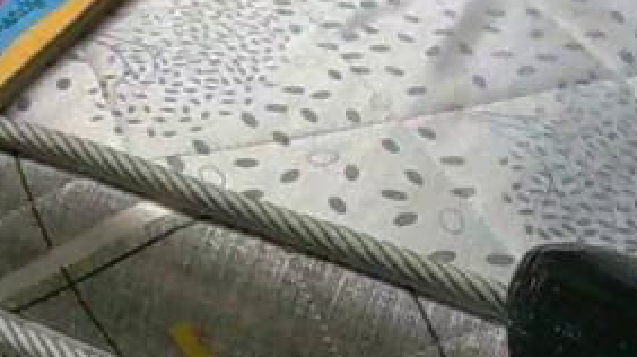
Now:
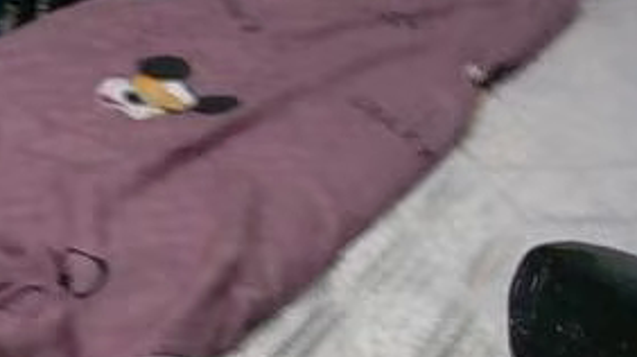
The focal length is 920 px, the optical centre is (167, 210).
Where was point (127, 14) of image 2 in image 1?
out of view
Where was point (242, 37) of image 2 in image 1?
out of view
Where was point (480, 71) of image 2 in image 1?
out of view
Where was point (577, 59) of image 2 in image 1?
out of view
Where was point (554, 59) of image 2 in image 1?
out of view
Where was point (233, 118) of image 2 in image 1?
out of view
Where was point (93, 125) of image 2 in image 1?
out of view
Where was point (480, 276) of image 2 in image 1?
out of view
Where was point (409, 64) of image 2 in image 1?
out of view
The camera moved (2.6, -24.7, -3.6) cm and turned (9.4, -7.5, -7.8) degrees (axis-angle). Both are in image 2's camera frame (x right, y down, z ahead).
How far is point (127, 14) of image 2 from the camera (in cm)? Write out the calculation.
In image 1: out of view, so can't triangulate
Depth by eye ≈ 106.1 cm
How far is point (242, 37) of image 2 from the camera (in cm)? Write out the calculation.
In image 1: out of view, so can't triangulate
Depth by eye ≈ 102.0 cm
